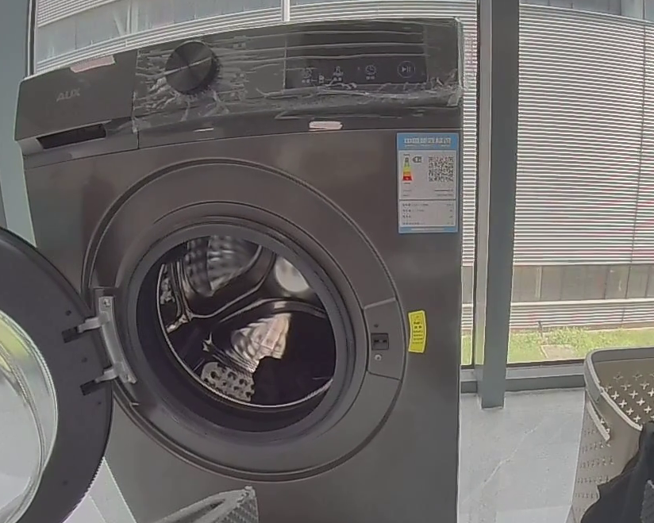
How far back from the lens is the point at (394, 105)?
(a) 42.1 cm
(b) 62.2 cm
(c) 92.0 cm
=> a
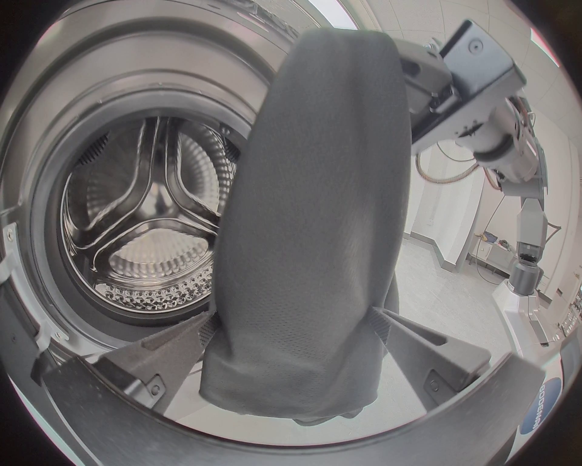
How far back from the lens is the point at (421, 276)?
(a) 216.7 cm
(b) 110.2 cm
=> b
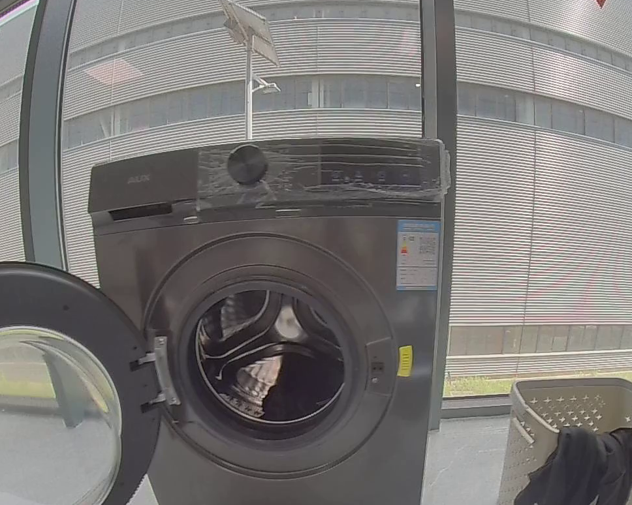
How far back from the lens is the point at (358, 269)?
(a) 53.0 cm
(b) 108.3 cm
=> a
